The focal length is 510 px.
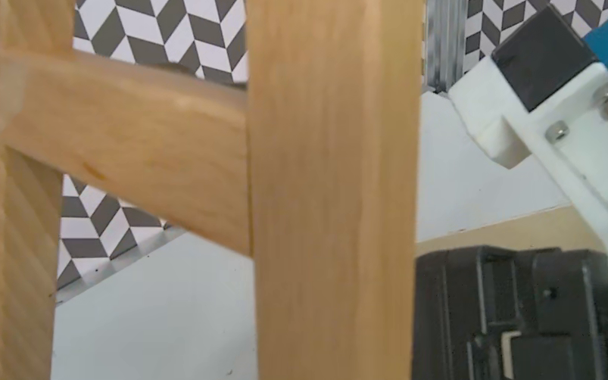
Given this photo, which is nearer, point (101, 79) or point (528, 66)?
point (101, 79)

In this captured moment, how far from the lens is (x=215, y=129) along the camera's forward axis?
2.88 inches

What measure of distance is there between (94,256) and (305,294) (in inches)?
15.12

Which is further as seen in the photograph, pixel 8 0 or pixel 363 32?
pixel 8 0

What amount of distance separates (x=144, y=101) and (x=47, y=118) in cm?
2.9

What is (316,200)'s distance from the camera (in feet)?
0.206

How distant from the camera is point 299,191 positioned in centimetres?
6.4

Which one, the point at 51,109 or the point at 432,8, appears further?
the point at 432,8

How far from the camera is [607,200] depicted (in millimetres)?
158

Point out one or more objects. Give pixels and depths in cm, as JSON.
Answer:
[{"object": "short crossbar", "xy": [126, 140], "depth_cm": 8.5}]

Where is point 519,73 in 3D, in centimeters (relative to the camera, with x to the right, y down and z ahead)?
(7.2, -3.7, 17.3)

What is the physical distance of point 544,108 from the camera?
166 millimetres

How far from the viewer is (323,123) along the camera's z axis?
0.199 feet

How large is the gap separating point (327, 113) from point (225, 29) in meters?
0.393

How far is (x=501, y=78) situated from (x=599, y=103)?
3.0 cm

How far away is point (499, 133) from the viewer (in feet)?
0.582

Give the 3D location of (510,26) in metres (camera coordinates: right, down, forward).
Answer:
(0.221, -0.165, 0.547)

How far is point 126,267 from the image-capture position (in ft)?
1.290
